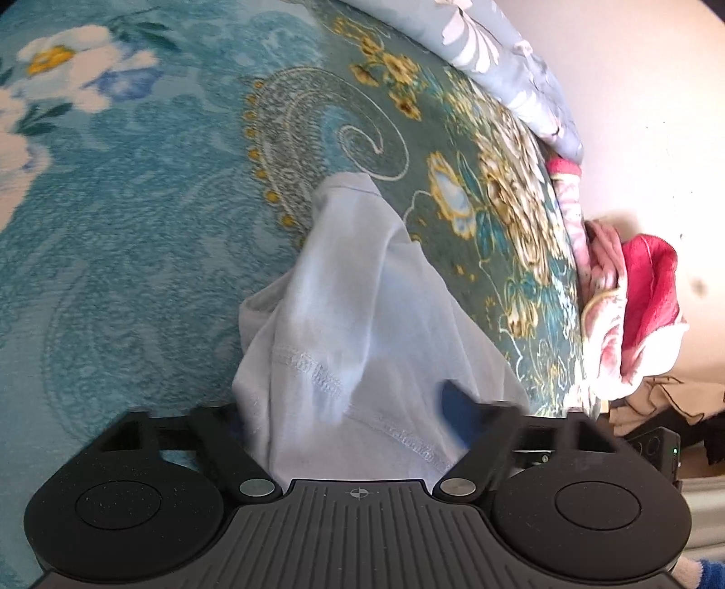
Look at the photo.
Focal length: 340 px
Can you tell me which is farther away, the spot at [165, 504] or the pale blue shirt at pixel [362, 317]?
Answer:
pale blue shirt at pixel [362, 317]
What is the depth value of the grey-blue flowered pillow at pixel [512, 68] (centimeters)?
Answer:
49.9
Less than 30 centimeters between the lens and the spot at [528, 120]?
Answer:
Nope.
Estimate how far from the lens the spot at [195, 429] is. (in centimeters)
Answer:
8.0
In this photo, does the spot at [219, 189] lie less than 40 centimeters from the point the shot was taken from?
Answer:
Yep.
